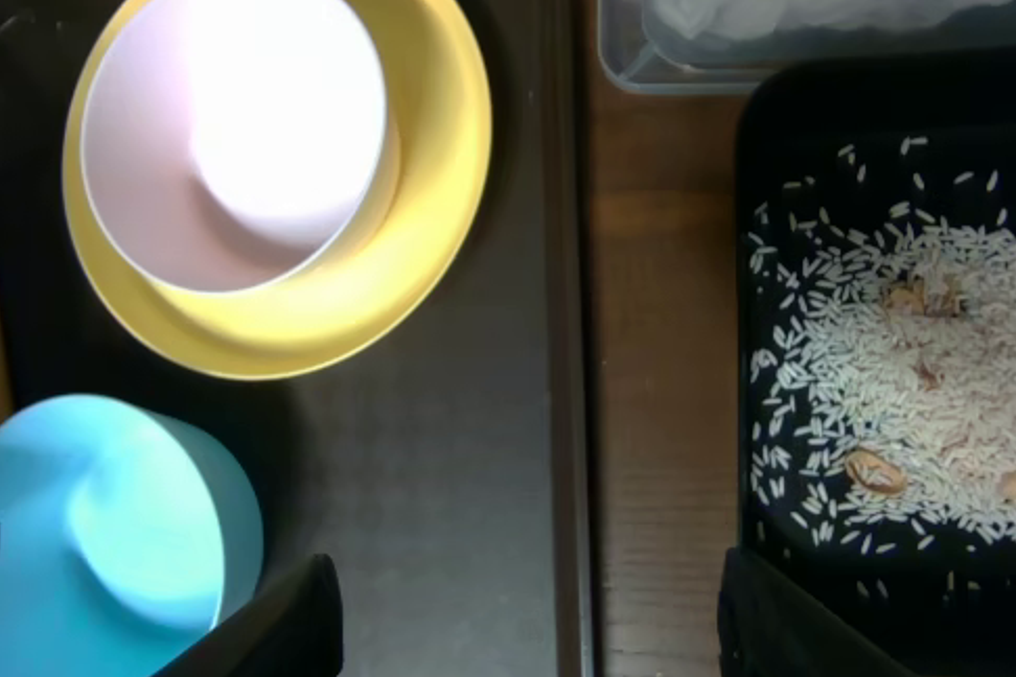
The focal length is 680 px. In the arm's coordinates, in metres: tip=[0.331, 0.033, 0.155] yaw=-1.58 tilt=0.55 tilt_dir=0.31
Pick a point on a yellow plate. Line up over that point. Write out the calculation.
Yellow plate: at (274, 333)
Going straight down, the gripper lands at: (600, 493)
Offset right in the image ≈ -0.134 m
Offset up in the image ≈ 0.063 m
Image right, in the arm's axes = (cos(yaw), sin(yaw)) = (cos(-1.58), sin(-1.58)) = (-0.009, -1.000)
Image up, in the arm's axes = (-sin(yaw), cos(yaw)) = (1.000, -0.009)
Move = offset right × image right + offset up × image up = -0.134 × (-0.009, -1.000) + 0.063 × (1.000, -0.009) = (0.064, 0.133) m
New position = tip + move = (0.331, 0.033) + (0.064, 0.133) = (0.395, 0.166) m
Length of the move = √(0.064² + 0.133²) = 0.148 m
Lined up to begin with (within 0.02 m)? 0.148 ≥ 0.02, so no
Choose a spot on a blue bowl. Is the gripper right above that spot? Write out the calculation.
Blue bowl: at (111, 489)
Going straight down, the gripper lands at: (600, 493)
Offset right in the image ≈ -0.209 m
Offset up in the image ≈ -0.004 m
Image right, in the arm's axes = (cos(yaw), sin(yaw)) = (cos(-1.58), sin(-1.58)) = (-0.009, -1.000)
Image up, in the arm's axes = (-sin(yaw), cos(yaw)) = (1.000, -0.009)
Move = offset right × image right + offset up × image up = -0.209 × (-0.009, -1.000) + (-0.004) × (1.000, -0.009) = (-0.002, 0.209) m
New position = tip + move = (0.331, 0.033) + (-0.002, 0.209) = (0.329, 0.242) m
Length of the move = √((-0.002)² + 0.209²) = 0.209 m
Lined up (within 0.02 m)? 0.209 ≥ 0.02, so no
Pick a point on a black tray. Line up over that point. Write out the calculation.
Black tray: at (1008, 105)
Going straight down, the gripper lands at: (600, 493)
Offset right in the image ≈ 0.136 m
Offset up in the image ≈ 0.130 m
Image right, in the arm's axes = (cos(yaw), sin(yaw)) = (cos(-1.58), sin(-1.58)) = (-0.009, -1.000)
Image up, in the arm's axes = (-sin(yaw), cos(yaw)) = (1.000, -0.009)
Move = offset right × image right + offset up × image up = 0.136 × (-0.009, -1.000) + 0.130 × (1.000, -0.009) = (0.129, -0.137) m
New position = tip + move = (0.331, 0.033) + (0.129, -0.137) = (0.460, -0.104) m
Length of the move = √(0.129² + (-0.137)²) = 0.188 m
Lined up to begin with (within 0.02 m)? 0.188 ≥ 0.02, so no
